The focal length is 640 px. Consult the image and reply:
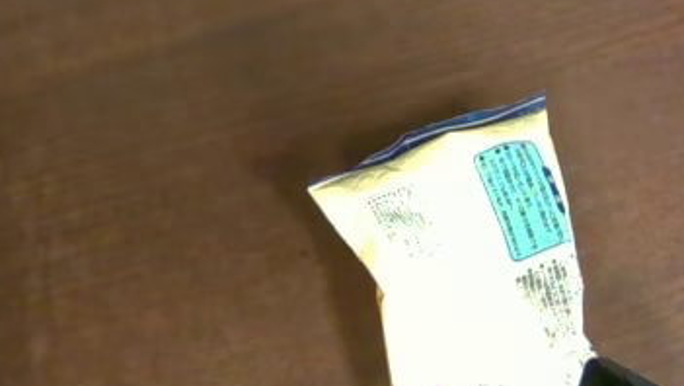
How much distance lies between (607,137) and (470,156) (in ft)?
0.323

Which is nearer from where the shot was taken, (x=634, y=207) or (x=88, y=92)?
(x=634, y=207)

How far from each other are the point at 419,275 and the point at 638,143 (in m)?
0.159

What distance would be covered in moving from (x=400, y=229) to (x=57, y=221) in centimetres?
21.4

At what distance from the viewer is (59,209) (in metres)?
0.384

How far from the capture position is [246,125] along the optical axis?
39.8 cm

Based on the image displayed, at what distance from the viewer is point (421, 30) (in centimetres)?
41.4

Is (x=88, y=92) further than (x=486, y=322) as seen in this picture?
Yes

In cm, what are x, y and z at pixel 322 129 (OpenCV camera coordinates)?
(-1.3, -4.0, 39.5)

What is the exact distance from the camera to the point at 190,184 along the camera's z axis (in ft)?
1.270

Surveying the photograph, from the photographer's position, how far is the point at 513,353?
32.3cm

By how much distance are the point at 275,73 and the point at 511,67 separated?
0.147m

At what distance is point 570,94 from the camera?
39.6cm

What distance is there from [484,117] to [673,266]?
0.424ft

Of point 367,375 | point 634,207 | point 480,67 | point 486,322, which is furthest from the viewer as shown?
point 480,67

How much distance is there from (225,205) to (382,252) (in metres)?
0.107

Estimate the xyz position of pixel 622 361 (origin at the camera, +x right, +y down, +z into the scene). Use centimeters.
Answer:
(14.4, 8.7, 34.8)

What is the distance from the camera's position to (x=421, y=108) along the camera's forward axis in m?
0.397

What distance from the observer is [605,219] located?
372 mm

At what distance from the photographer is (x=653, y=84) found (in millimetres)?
396

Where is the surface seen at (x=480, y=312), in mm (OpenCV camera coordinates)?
(67, 59, 324)

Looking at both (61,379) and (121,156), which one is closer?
(61,379)

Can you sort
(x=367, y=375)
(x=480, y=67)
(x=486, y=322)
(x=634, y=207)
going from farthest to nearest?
(x=480, y=67) > (x=634, y=207) > (x=367, y=375) > (x=486, y=322)
